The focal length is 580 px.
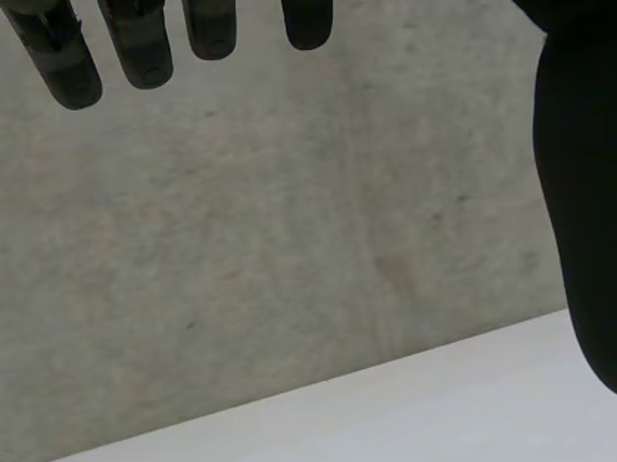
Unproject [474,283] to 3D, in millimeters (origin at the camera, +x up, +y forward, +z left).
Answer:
(-64, 701, -205)

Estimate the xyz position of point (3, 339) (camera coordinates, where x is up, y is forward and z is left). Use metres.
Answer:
(-0.110, 0.586, 0.308)

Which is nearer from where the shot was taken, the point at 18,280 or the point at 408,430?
the point at 408,430

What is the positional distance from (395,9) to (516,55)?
165 millimetres

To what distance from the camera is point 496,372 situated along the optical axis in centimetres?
53.2

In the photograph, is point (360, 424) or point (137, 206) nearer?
point (360, 424)

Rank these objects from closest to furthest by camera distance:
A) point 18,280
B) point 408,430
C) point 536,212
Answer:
point 408,430, point 18,280, point 536,212

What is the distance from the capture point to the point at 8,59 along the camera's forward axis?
598 mm

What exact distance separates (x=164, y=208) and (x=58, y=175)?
110 millimetres

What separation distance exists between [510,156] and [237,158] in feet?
1.105

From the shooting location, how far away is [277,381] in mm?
643

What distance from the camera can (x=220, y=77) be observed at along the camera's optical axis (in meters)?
0.643

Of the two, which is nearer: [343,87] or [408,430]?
[408,430]

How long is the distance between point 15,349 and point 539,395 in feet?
1.650

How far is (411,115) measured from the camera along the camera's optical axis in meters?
0.691

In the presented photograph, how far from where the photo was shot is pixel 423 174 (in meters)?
0.691

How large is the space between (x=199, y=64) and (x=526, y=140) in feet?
1.329

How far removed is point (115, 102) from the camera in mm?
619

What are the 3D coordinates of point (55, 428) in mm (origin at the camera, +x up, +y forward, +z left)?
(-205, 592, 262)

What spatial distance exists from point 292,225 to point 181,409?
23.5 centimetres

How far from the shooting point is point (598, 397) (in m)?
0.417

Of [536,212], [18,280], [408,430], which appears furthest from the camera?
[536,212]

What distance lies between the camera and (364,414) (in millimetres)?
503
